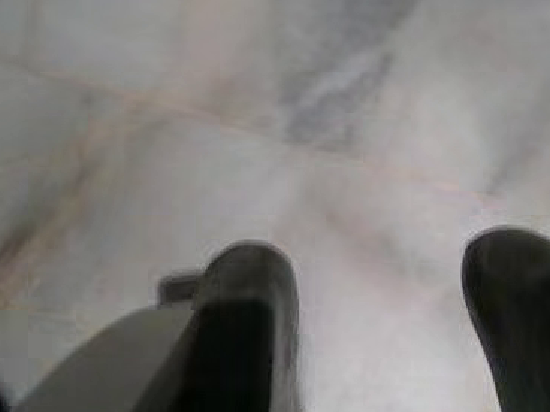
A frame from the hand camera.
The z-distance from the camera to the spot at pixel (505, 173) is 24.5 inches.
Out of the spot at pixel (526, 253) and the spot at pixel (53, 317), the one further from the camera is the spot at pixel (53, 317).
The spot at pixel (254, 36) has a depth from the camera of 25.3 inches.
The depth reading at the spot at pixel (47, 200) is 25.6 inches.
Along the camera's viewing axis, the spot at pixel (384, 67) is 24.9 inches out.
